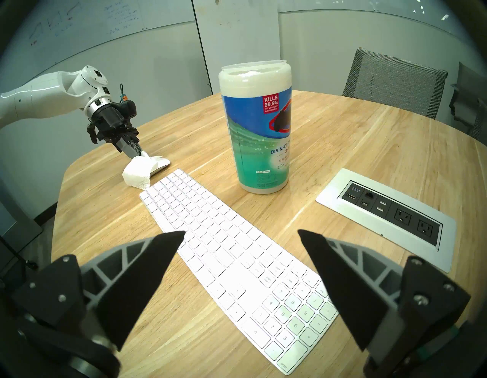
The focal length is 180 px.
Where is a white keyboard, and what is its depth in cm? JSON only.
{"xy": [271, 295], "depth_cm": 21.8}
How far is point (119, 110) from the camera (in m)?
0.419
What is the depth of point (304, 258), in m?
0.255
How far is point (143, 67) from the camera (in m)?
1.592
